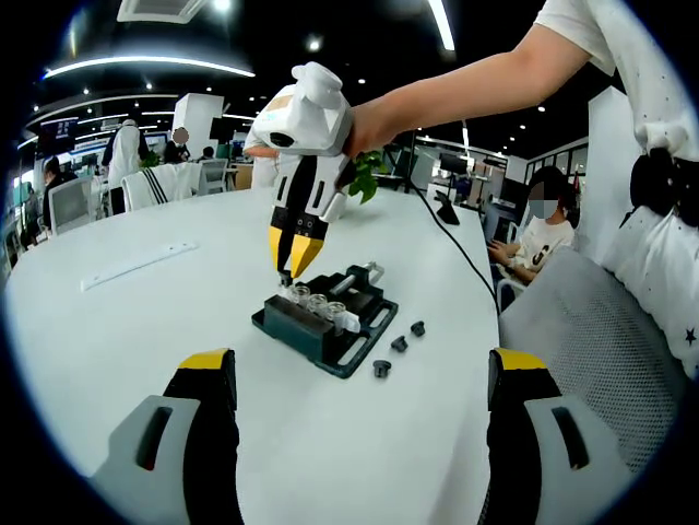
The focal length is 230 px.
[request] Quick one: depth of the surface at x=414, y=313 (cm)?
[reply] That's 32.3 cm.
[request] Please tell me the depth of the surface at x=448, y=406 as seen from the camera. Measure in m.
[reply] 0.174 m from the camera.
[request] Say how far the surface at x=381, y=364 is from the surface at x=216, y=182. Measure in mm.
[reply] It comes to 3550 mm.
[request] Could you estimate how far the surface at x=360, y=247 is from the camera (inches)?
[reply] About 21.5 in.
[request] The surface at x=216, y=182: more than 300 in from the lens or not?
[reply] No
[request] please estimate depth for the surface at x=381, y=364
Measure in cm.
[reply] Maybe 20.9 cm.
